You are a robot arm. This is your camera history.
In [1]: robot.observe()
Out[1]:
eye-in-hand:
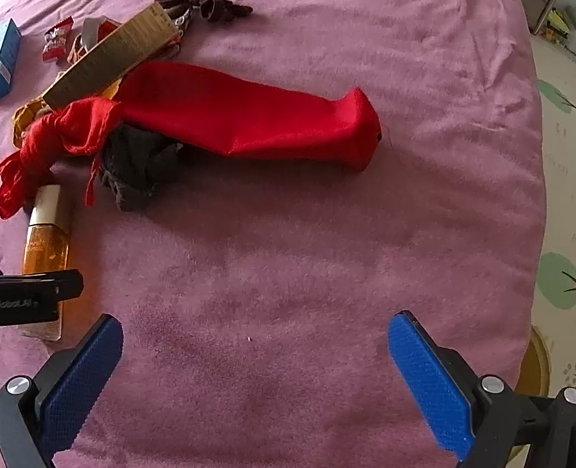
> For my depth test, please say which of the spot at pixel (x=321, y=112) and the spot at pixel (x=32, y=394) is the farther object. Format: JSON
{"value": "spot at pixel (x=321, y=112)"}
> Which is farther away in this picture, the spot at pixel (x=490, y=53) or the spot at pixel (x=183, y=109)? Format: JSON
{"value": "spot at pixel (x=490, y=53)"}
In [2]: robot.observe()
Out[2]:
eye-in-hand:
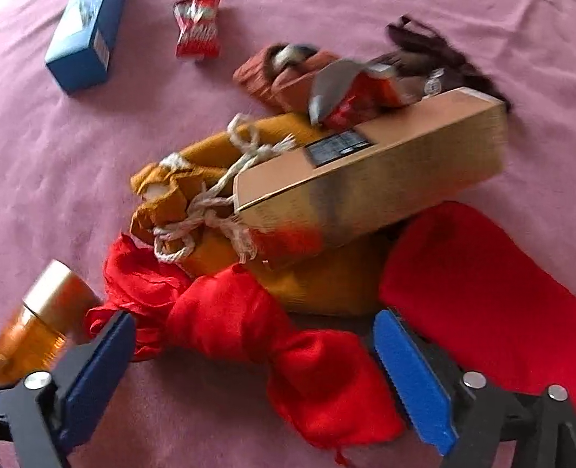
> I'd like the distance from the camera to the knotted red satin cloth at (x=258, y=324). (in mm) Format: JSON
{"value_mm": 117}
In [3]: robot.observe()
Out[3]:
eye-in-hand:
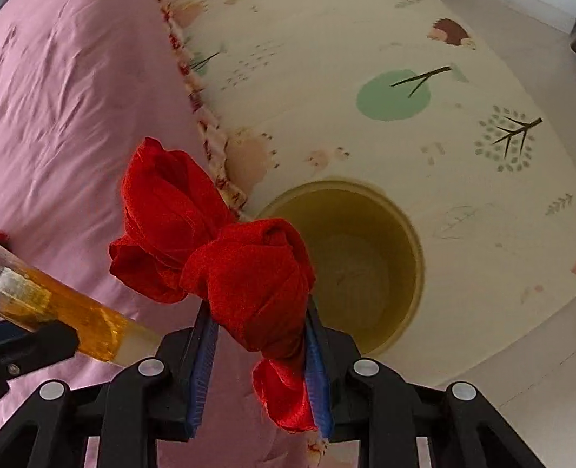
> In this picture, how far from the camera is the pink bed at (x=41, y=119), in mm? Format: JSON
{"value_mm": 348}
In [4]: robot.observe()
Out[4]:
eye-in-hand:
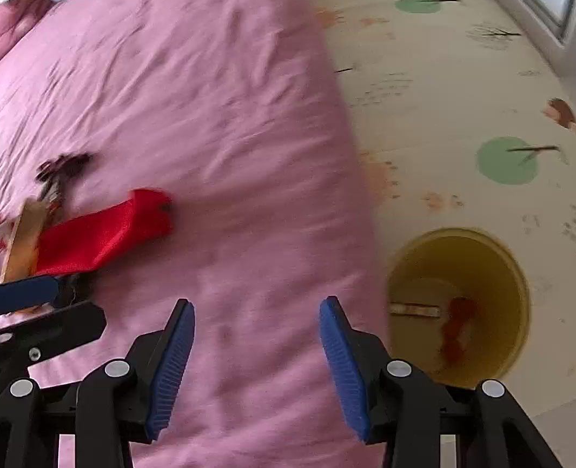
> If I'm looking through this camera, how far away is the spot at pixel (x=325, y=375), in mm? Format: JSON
{"value_mm": 255}
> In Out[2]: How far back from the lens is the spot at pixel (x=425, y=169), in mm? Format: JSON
{"value_mm": 127}
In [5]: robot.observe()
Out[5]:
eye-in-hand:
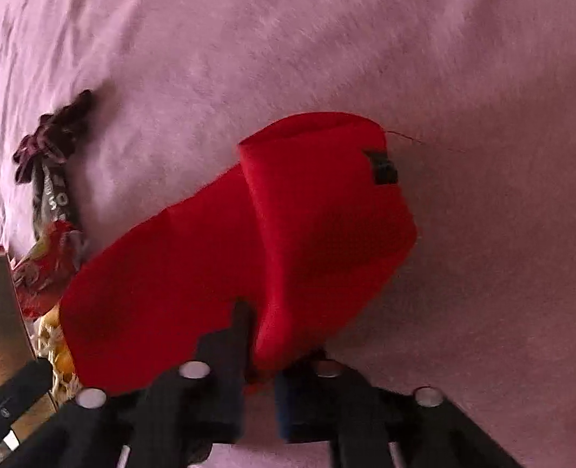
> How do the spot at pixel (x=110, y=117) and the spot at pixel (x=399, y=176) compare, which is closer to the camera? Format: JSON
{"value": "spot at pixel (x=399, y=176)"}
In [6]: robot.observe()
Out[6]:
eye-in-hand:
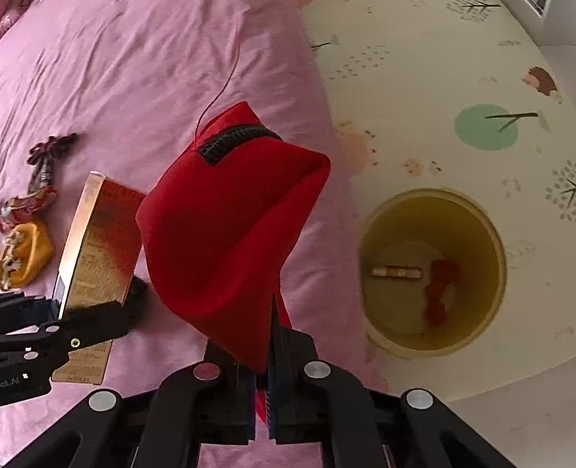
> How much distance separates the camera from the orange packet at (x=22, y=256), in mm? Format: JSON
{"value_mm": 384}
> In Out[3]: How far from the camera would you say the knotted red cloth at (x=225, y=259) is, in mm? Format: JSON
{"value_mm": 99}
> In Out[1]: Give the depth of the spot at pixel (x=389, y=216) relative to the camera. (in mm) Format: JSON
{"value_mm": 226}
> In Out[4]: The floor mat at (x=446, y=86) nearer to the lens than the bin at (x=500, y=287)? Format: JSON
{"value": false}
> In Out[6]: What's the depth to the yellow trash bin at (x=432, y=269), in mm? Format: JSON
{"value_mm": 736}
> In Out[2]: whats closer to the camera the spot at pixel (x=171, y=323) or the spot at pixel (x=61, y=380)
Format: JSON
{"value": "spot at pixel (x=61, y=380)"}
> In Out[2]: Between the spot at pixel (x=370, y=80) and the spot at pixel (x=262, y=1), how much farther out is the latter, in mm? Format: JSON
{"value_mm": 122}
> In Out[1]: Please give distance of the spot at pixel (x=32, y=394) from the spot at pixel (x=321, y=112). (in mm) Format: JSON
{"value_mm": 230}
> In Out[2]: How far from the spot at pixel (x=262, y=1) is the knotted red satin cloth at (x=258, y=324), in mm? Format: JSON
{"value_mm": 292}
